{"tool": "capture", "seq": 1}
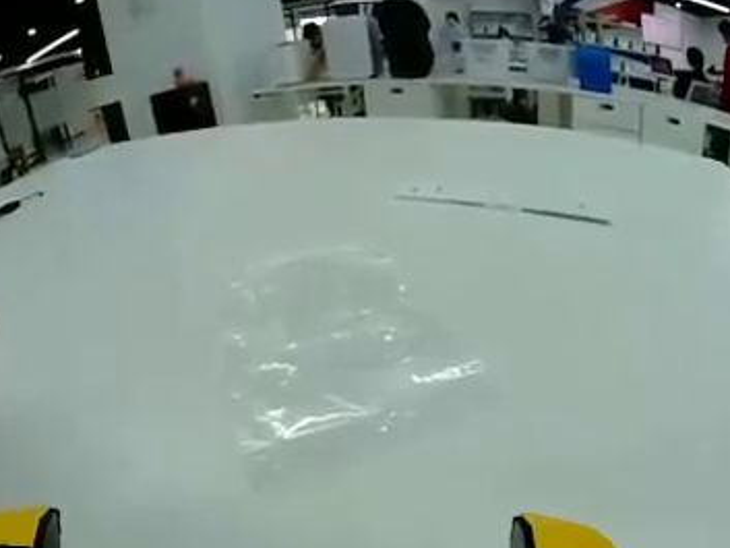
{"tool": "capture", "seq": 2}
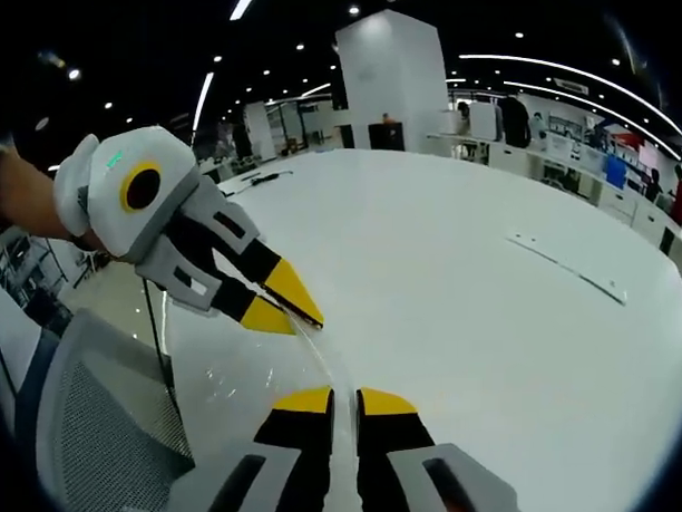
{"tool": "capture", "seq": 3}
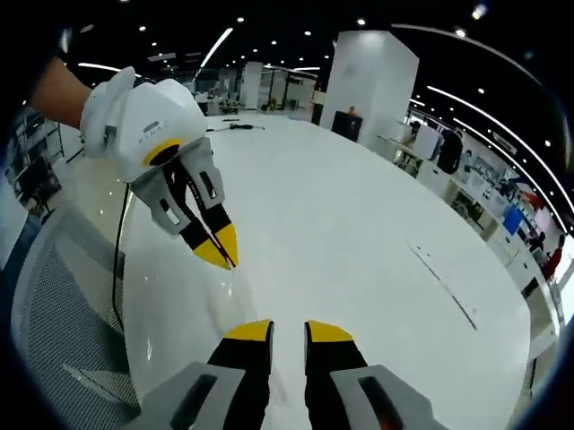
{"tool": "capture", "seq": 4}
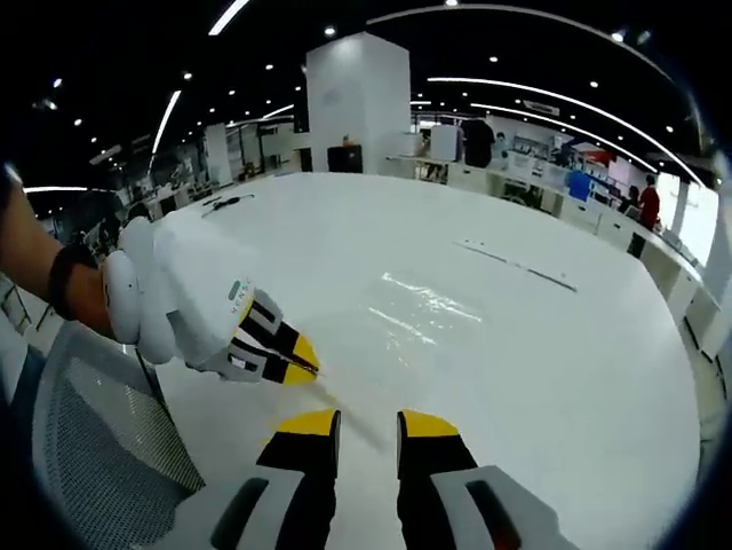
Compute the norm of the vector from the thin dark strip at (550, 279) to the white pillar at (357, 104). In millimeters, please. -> ~2651 mm
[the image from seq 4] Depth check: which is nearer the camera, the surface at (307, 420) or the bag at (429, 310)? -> the surface at (307, 420)
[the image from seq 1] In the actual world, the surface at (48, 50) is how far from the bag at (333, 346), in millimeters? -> ~6583 mm
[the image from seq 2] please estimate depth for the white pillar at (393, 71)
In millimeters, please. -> ~1932 mm
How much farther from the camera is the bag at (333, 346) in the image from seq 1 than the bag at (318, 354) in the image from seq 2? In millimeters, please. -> 87 mm
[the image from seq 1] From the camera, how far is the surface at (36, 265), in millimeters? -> ~512 mm
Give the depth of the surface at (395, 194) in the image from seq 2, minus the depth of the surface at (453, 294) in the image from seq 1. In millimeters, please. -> 231 mm
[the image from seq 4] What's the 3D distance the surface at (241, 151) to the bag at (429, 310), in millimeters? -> ~6719 mm
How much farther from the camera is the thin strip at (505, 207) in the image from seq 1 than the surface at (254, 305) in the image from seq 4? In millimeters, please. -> 362 mm
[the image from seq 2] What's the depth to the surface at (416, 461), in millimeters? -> ~42 mm
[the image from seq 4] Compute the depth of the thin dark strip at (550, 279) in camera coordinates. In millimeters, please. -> ~377 mm
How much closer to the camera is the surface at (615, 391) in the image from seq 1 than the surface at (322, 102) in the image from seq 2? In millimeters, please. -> 5045 mm
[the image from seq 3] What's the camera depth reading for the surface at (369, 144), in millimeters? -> ~2232 mm
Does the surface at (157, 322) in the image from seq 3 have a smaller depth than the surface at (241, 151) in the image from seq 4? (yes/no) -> yes
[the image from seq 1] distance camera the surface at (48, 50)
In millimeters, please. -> ~4275 mm
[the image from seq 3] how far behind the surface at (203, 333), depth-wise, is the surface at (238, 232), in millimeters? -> ~146 mm
